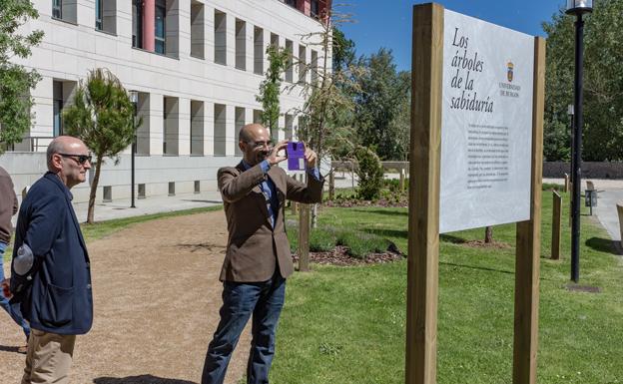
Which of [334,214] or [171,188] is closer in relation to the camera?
[334,214]

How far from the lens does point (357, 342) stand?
6.53 metres

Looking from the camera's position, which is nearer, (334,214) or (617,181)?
(334,214)

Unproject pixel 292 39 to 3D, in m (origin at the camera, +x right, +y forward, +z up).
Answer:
(-1.28, 43.62, 10.05)

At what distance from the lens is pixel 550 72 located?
2330 inches

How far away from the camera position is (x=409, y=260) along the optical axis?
3.43 m

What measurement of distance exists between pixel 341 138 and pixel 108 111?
615 cm

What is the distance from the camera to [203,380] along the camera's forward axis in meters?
4.43

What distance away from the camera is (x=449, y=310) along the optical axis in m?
7.83

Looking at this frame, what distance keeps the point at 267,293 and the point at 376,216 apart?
15019 millimetres

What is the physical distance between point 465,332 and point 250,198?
3533mm

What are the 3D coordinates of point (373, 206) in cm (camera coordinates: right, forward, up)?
(218, 2319, -52)

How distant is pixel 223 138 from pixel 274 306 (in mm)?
33015

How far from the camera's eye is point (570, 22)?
5816cm

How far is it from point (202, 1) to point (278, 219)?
101 ft

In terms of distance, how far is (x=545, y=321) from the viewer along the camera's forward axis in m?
7.47

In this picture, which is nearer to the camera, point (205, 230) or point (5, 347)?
point (5, 347)

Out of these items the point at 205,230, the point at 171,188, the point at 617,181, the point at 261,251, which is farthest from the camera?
the point at 617,181

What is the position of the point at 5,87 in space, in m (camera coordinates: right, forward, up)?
(-6.20, 13.44, 2.13)

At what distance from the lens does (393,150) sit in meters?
68.7

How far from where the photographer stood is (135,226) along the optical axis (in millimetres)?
16672

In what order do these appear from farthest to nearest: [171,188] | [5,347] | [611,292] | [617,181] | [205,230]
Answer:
[617,181] > [171,188] > [205,230] > [611,292] > [5,347]

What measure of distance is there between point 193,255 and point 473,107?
907 cm
